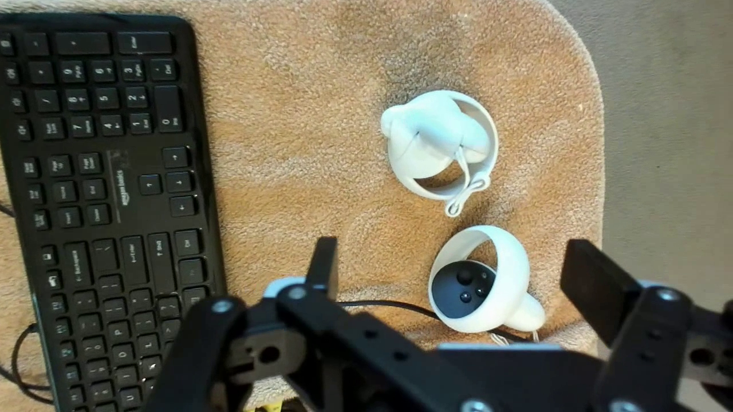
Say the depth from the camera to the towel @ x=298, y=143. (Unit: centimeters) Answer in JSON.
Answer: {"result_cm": 35.3}
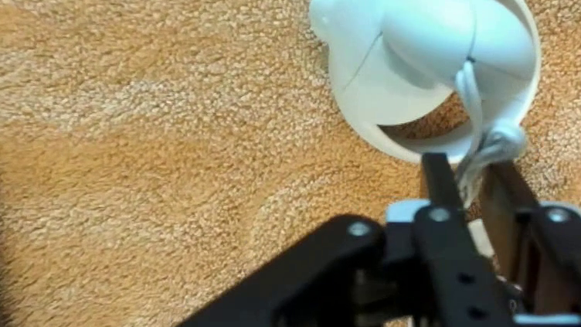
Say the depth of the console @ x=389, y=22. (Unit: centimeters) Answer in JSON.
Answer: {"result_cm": 18.7}
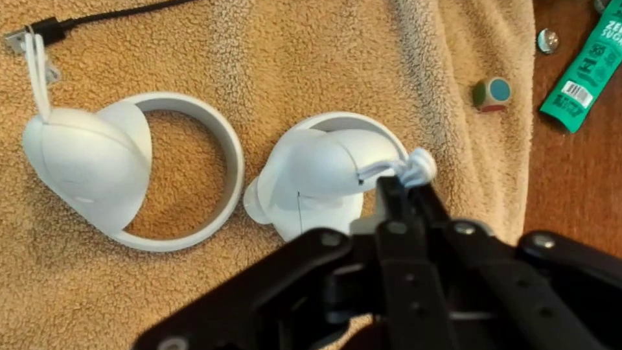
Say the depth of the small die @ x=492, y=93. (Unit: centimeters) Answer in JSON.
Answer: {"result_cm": 32.3}
